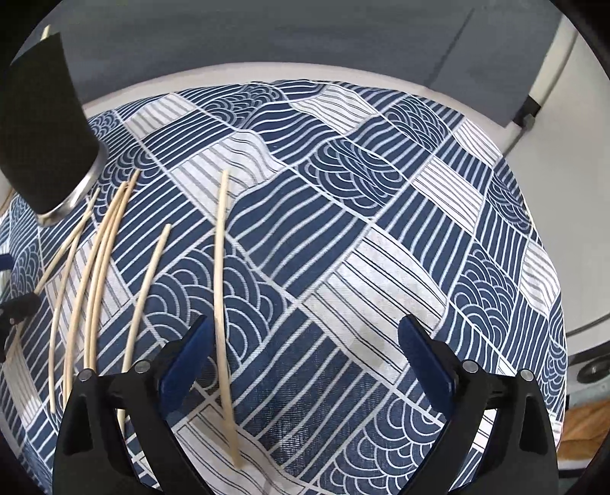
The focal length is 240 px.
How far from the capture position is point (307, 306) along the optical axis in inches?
5.04

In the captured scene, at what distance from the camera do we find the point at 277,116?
0.201m

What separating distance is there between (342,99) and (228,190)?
0.176 m

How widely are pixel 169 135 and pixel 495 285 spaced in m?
0.328

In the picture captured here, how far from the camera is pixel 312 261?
0.140 m

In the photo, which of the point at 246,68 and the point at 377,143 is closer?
the point at 377,143

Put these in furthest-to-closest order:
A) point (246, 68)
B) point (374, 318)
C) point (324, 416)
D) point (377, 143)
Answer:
point (246, 68), point (377, 143), point (374, 318), point (324, 416)

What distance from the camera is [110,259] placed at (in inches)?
4.85

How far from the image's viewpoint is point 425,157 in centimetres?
20.6

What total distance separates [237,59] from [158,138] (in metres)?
0.192

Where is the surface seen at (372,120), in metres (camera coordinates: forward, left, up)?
(0.214, -0.073, 0.142)

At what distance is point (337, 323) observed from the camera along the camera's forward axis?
0.126 meters

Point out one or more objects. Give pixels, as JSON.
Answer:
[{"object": "others", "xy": [99, 267]}, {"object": "holder", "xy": [42, 126]}]

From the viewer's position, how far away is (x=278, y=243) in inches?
5.63

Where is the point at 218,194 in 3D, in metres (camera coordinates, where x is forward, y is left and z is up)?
(0.155, 0.061, 0.042)

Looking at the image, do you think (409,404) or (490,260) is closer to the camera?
(409,404)

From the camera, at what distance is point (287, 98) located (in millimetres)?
219

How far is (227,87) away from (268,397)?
1.042 feet
